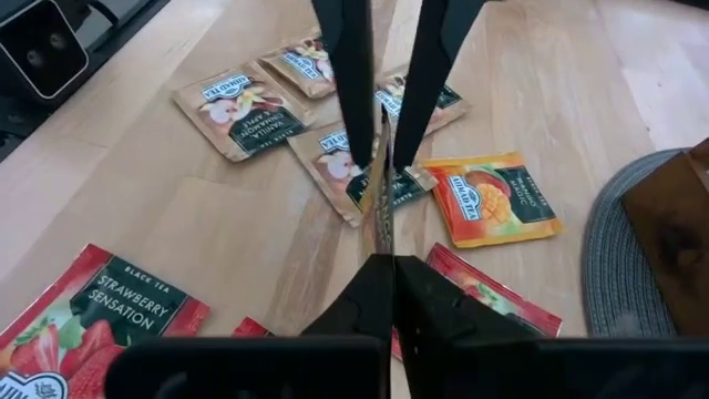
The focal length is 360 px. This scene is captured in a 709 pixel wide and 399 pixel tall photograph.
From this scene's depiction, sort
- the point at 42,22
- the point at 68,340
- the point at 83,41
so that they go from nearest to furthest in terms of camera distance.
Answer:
the point at 68,340 → the point at 42,22 → the point at 83,41

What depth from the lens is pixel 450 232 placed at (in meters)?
0.207

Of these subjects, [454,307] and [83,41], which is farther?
[83,41]

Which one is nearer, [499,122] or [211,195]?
[211,195]

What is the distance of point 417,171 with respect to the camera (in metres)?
0.229

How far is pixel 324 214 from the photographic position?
0.204 meters

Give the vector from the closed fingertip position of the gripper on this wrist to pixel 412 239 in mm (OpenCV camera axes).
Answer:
(22, 3, 95)

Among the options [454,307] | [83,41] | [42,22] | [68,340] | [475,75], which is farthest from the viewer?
[475,75]

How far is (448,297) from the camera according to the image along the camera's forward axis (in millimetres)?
73

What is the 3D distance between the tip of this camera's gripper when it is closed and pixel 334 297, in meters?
0.077

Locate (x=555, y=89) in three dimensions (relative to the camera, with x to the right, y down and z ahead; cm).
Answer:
(17.7, -9.9, 31.6)

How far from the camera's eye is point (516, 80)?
314mm

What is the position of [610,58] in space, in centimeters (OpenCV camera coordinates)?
(26.2, -14.7, 36.6)

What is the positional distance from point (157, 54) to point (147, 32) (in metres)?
0.029

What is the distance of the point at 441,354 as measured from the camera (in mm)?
63

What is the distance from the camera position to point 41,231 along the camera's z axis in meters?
0.172

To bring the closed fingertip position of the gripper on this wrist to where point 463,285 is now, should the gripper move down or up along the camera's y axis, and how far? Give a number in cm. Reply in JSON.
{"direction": "down", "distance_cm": 2.6}

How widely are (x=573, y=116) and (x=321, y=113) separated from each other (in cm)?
21.0

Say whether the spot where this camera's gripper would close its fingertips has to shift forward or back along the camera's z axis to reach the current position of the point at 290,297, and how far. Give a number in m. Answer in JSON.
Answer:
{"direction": "forward", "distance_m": 0.065}

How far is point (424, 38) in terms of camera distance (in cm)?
9.6

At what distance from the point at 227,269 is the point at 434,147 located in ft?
0.507

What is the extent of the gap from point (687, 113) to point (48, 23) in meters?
0.493

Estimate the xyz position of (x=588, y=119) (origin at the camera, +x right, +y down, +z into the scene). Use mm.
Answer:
(195, -69, 298)

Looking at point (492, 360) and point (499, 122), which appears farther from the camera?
point (499, 122)

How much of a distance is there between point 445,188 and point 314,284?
102 mm

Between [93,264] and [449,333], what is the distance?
0.562 feet

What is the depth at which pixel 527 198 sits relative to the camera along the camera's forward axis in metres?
0.233
